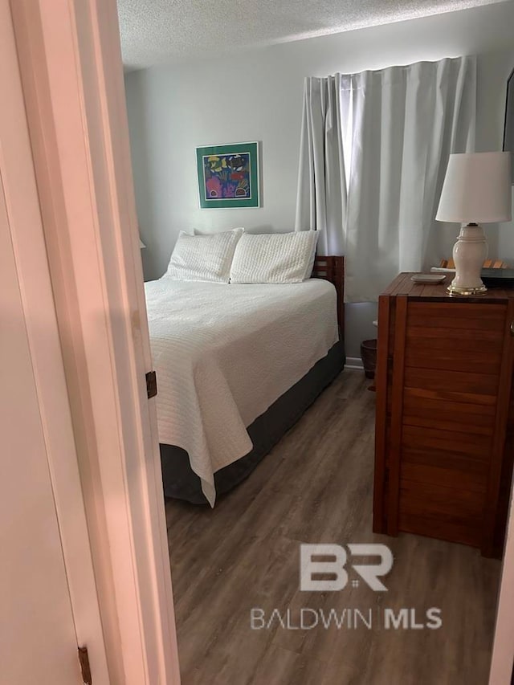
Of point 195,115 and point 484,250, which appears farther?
point 195,115

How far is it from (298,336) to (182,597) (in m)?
1.59

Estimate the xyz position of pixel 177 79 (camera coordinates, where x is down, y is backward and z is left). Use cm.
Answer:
(-214, -400, 65)

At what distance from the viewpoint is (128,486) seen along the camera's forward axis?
3.40 feet

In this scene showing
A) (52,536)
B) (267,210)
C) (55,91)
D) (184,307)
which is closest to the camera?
(55,91)

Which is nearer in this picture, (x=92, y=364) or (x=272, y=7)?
(x=92, y=364)

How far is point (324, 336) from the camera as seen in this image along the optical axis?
3.33 m

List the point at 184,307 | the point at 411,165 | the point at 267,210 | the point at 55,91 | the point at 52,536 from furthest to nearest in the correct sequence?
the point at 267,210 > the point at 411,165 > the point at 184,307 > the point at 52,536 > the point at 55,91

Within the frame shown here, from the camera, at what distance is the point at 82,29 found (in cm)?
81

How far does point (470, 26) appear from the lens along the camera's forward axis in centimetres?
304

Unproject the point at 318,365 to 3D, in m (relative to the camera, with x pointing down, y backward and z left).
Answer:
(0.16, -3.36, -0.42)

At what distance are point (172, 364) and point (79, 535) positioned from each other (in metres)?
1.03

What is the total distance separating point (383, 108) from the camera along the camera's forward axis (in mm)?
3311

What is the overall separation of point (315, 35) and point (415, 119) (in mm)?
962

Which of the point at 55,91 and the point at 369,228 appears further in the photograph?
the point at 369,228

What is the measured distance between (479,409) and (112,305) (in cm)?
137

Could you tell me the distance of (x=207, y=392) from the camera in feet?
6.77

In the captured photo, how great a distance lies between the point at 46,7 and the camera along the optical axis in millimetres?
798

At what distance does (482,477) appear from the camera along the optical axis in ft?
5.91

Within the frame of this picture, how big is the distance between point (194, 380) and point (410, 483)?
3.12ft

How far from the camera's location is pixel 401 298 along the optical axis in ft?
5.73

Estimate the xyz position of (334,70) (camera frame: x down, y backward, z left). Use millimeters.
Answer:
(-1930, -3477, -549)

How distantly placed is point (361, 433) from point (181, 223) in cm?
251
